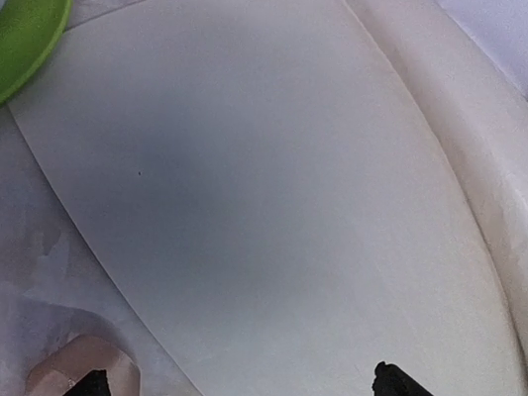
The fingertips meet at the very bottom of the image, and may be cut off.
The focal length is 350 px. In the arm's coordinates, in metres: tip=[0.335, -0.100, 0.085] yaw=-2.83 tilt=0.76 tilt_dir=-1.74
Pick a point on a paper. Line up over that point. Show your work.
Paper: pixel (239, 153)
Spot straight below the gripper: (181, 349)
Error right in the picture ≈ 0.032 m
Error up in the picture ≈ 0.104 m
Picture right, in the arm's axes = (cos(yaw), sin(yaw)) = (cos(-2.83), sin(-2.83)) = (-0.952, -0.307)
Picture up, in the arm's axes = (-sin(yaw), cos(yaw)) = (0.307, -0.952)
Move = error right × picture right + error up × picture up = 0.032 × (-0.952, -0.307) + 0.104 × (0.307, -0.952) = (0.001, -0.109) m
Goal = tip + move = (0.335, -0.100) + (0.001, -0.109) = (0.336, -0.209) m
Distance to move = √(0.001² + (-0.109)²) = 0.109 m
Lined up to begin with (within 0.02 m)? 0.109 ≥ 0.02, so no
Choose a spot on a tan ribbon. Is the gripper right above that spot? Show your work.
Tan ribbon: pixel (55, 374)
Spot straight below the gripper: (181, 349)
Error right in the picture ≈ -0.061 m
Error up in the picture ≈ -0.010 m
Picture right, in the arm's axes = (cos(yaw), sin(yaw)) = (cos(-2.83), sin(-2.83)) = (-0.952, -0.307)
Picture up, in the arm's axes = (-sin(yaw), cos(yaw)) = (0.307, -0.952)
Move = error right × picture right + error up × picture up = -0.061 × (-0.952, -0.307) + (-0.010) × (0.307, -0.952) = (0.055, 0.028) m
Goal = tip + move = (0.335, -0.100) + (0.055, 0.028) = (0.390, -0.072) m
Distance to move = √(0.055² + 0.028²) = 0.062 m
Lined up (within 0.02 m)? 0.062 ≥ 0.02, so no
